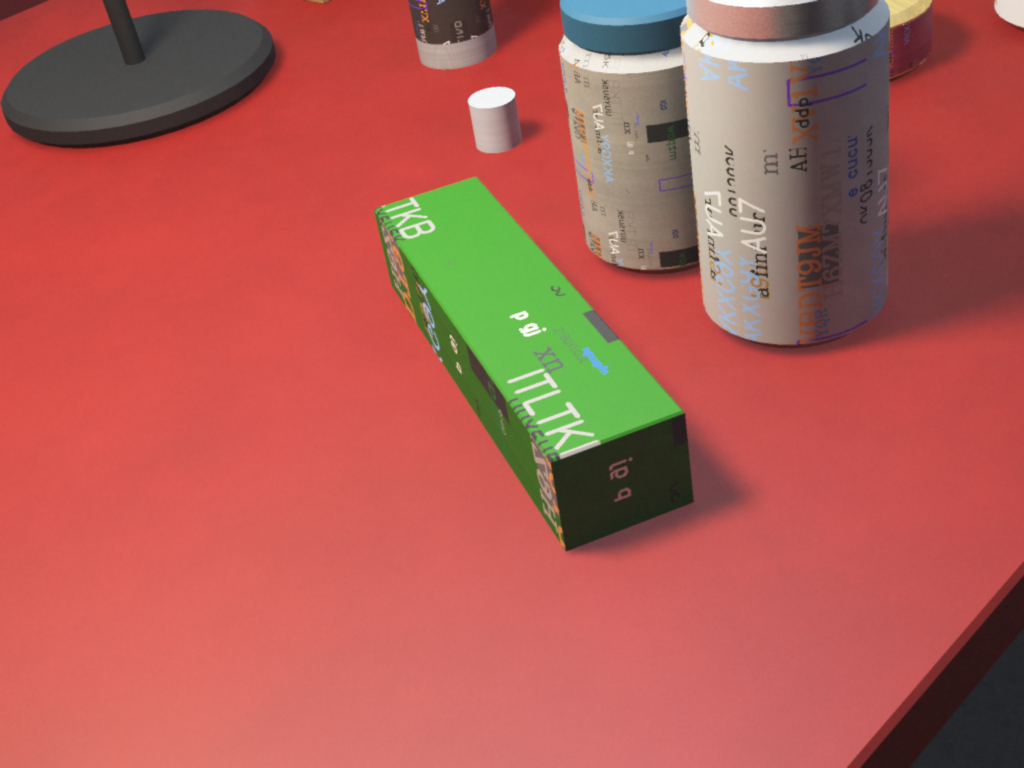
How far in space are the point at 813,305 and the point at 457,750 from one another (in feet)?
0.708

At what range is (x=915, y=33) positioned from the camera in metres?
0.688

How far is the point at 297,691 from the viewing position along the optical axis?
16.82 inches

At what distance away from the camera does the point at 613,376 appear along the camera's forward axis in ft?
1.530

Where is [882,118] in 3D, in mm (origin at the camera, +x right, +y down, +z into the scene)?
(129, -93, 486)

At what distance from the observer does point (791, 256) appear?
500 mm

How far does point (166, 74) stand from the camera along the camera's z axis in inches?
31.77

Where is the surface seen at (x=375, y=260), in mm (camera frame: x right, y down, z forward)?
(-62, -56, 633)

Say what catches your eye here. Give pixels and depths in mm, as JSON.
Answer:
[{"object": "box", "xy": [537, 365], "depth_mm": 478}, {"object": "jar", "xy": [630, 131], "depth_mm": 544}]

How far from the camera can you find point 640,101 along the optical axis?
0.535 m

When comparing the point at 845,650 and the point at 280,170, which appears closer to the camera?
the point at 845,650

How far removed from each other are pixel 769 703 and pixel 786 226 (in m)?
0.177

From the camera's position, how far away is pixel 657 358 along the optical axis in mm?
539

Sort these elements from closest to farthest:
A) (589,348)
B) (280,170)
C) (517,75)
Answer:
(589,348) → (280,170) → (517,75)

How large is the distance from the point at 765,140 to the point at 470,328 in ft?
0.402

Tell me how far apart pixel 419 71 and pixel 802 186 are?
14.55 inches

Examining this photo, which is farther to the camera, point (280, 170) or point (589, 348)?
point (280, 170)

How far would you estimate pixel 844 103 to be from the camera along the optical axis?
1.537 feet
